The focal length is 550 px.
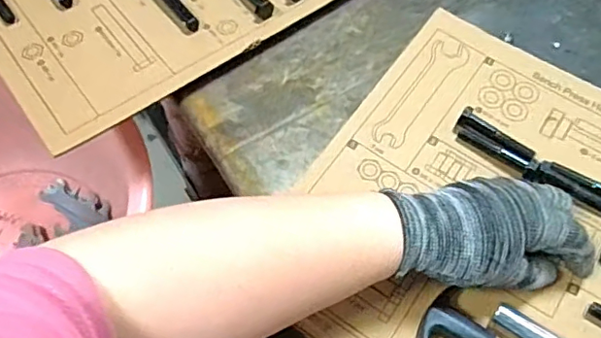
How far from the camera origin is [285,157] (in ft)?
1.410

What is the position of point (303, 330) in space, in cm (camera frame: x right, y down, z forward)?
(0.2, 10.0, 33.2)

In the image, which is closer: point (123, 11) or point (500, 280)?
point (500, 280)

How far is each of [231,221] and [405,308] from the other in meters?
0.144

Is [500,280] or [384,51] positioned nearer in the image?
[500,280]

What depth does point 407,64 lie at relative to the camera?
44.5 cm

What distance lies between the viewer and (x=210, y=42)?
1.544 feet

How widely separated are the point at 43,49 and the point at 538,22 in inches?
17.07

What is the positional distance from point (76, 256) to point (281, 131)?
0.233 meters

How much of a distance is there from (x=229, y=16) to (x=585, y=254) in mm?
339

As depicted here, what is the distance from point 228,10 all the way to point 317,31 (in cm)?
8.1

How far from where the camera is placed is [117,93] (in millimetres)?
443

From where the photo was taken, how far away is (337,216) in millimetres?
282

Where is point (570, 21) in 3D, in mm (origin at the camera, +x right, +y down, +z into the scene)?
(243, -132, 495)

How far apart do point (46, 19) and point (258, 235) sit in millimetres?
347

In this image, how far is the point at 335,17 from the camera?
49.7 cm

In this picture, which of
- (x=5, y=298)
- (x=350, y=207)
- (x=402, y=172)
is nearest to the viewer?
(x=5, y=298)

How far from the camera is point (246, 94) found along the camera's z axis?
0.457m

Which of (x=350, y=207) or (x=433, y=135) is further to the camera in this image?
(x=433, y=135)

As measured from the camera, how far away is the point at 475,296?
35.1 cm

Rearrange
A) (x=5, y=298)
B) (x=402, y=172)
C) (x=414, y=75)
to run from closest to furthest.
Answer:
(x=5, y=298)
(x=402, y=172)
(x=414, y=75)

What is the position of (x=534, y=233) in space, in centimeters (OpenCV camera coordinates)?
(13.4, 3.7, 30.9)

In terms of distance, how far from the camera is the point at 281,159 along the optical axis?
1.407 ft
